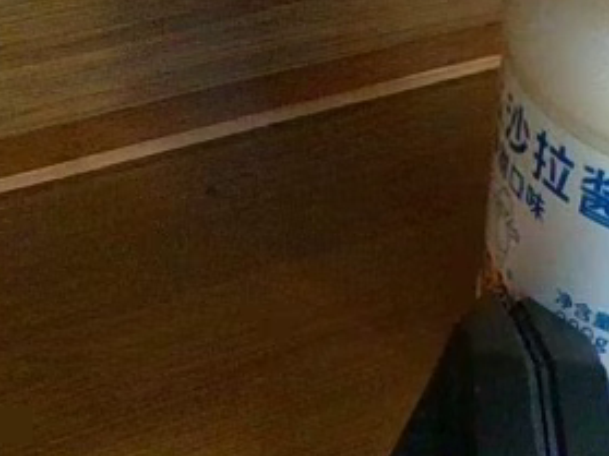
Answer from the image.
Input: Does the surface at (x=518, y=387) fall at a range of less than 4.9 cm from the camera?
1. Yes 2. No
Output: 2
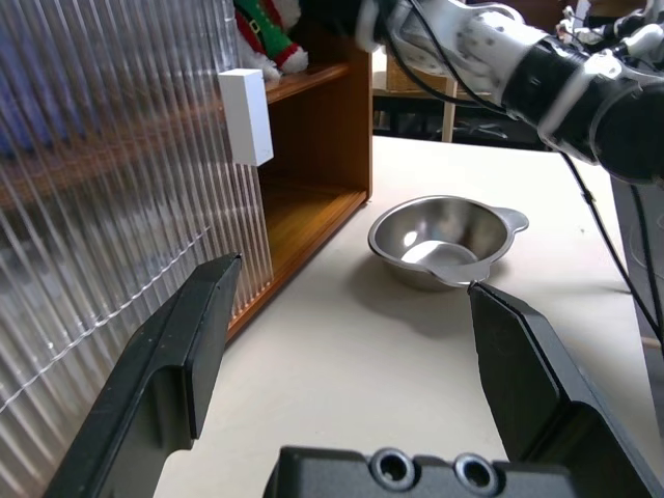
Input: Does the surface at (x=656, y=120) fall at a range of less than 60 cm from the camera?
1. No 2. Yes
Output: 2
